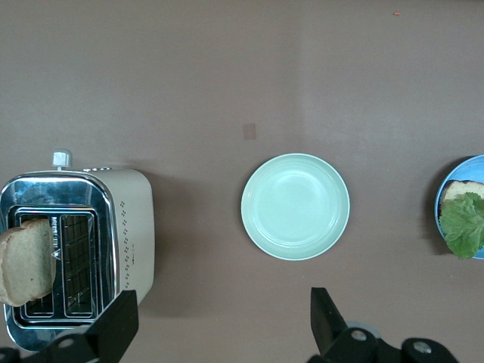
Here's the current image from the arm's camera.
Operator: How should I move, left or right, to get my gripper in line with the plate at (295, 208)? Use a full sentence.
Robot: To center on the plate at (295, 208), the arm must translate right.
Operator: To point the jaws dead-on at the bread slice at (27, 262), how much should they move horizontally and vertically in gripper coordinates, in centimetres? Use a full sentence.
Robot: Aligning the claw with the bread slice at (27, 262) in the gripper's frame takes 26.4cm left and 5.4cm down.
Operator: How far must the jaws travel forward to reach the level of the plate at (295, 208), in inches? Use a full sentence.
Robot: Depth-wise, along the approach, the plate at (295, 208) lies in front of the fingers by 15.3in.
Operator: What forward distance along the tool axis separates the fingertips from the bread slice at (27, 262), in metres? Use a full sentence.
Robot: In the gripper's forward direction, the gap from the tips to the bread slice at (27, 262) measures 0.199m.
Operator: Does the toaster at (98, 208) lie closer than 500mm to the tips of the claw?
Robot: Yes.
